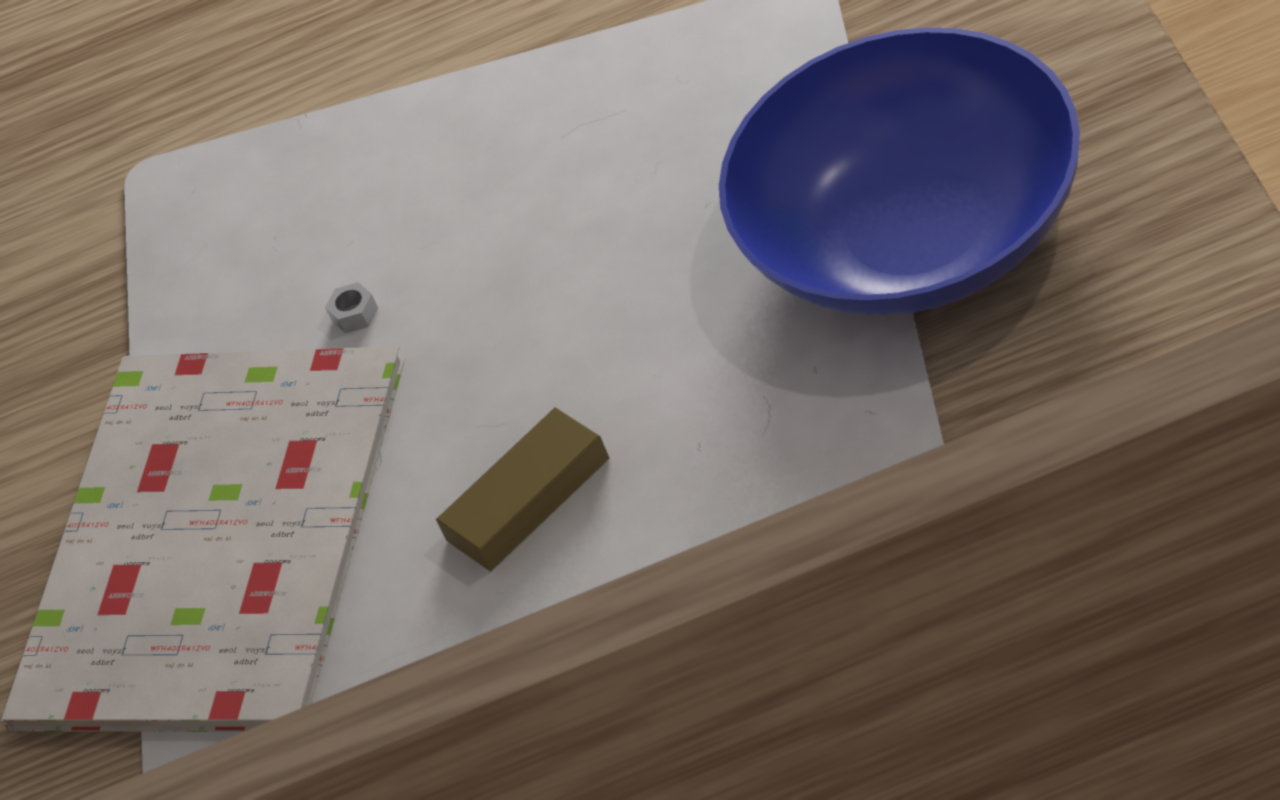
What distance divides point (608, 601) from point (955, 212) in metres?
0.727

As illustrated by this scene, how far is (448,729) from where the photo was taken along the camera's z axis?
0.813 meters

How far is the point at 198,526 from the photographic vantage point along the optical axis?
59.53 inches

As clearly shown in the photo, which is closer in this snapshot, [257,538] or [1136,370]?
[1136,370]

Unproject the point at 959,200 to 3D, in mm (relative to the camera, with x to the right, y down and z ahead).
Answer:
(140, -87, 1525)

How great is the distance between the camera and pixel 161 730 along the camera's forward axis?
4.776 feet

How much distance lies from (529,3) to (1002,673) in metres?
0.880

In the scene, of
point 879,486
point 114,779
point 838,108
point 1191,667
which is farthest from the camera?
point 838,108

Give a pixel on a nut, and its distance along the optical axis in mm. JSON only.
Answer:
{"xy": [350, 299], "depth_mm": 1583}

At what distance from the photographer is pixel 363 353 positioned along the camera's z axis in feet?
5.092

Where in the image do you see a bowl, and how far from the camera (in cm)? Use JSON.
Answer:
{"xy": [901, 170], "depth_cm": 154.5}

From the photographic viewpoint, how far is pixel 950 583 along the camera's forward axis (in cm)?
82.9

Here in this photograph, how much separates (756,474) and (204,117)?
390 mm

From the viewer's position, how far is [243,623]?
1470 millimetres

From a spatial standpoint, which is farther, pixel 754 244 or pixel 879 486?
pixel 754 244

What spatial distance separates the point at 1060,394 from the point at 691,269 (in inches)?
7.39

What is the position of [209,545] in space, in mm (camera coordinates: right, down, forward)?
(-185, 63, 1503)

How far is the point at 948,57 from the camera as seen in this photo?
1.543 meters

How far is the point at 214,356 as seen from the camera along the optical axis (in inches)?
62.01
